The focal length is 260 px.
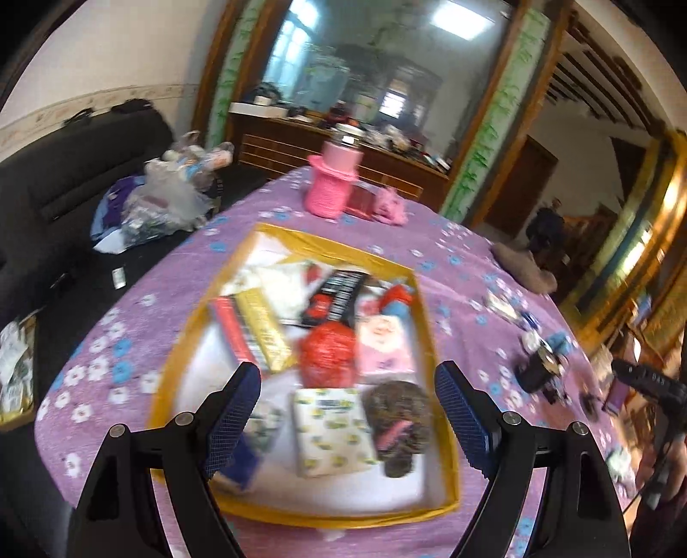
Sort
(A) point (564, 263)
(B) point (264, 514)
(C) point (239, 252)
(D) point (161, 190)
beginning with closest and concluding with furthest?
(B) point (264, 514) → (C) point (239, 252) → (D) point (161, 190) → (A) point (564, 263)

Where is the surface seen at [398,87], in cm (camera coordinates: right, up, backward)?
(26.6, 108.1, -105.3)

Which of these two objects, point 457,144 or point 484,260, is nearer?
point 484,260

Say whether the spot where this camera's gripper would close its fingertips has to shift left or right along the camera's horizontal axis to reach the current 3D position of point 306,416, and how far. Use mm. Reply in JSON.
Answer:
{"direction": "left", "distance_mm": 33}

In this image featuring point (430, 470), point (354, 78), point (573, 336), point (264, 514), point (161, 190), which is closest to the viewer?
point (264, 514)

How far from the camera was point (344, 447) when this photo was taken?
0.18m

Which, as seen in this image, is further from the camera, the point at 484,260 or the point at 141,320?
the point at 484,260

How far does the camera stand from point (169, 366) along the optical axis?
0.552 feet

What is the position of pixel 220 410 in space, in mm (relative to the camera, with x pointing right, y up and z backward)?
(-42, -38, -74)

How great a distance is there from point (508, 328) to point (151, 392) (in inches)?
21.79

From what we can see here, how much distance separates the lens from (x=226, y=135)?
1.14 meters

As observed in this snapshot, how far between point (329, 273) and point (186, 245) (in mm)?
207

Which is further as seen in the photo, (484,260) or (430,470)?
(484,260)

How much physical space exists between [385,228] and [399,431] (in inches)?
17.93

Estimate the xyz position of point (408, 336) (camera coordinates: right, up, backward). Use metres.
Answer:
(0.078, -0.053, -0.330)

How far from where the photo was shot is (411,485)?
0.19 metres

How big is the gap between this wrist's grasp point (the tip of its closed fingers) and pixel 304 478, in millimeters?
123

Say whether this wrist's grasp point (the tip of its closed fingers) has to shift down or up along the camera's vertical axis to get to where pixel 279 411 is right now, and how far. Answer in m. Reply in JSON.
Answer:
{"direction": "down", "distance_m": 0.065}

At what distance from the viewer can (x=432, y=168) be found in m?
1.19

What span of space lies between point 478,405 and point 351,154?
47.3 centimetres

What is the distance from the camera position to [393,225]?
60.4 centimetres

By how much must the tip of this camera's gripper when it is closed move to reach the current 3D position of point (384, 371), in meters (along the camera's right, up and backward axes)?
(0.037, -0.040, -0.122)

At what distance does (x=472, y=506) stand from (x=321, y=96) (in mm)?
1630

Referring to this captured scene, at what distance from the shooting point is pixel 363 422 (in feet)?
0.66

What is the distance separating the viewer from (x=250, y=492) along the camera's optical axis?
14.7 cm

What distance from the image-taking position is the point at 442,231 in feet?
2.26

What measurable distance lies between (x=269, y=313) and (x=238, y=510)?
0.18 m
